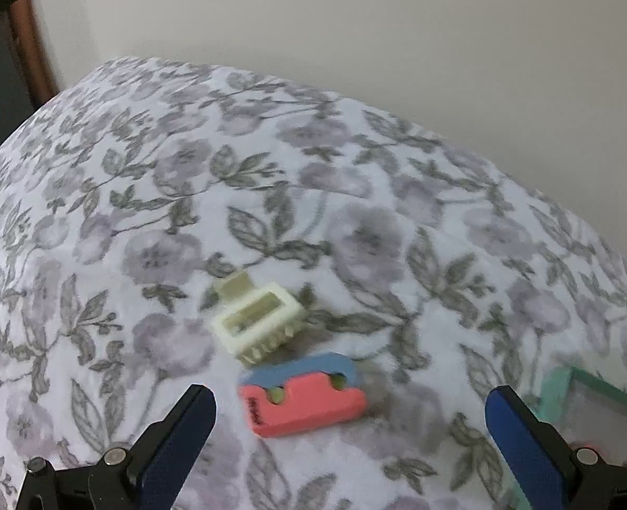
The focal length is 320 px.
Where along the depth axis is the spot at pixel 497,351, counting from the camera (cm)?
approx. 20.1 centimetres
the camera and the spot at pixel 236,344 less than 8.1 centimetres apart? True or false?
false
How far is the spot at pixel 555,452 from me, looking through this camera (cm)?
approx. 5.3 centimetres
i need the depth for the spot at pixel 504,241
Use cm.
approx. 25.5 centimetres
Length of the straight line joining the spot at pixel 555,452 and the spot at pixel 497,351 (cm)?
approx. 16.6 centimetres
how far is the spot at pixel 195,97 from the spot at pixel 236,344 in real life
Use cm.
approx. 34.8 centimetres
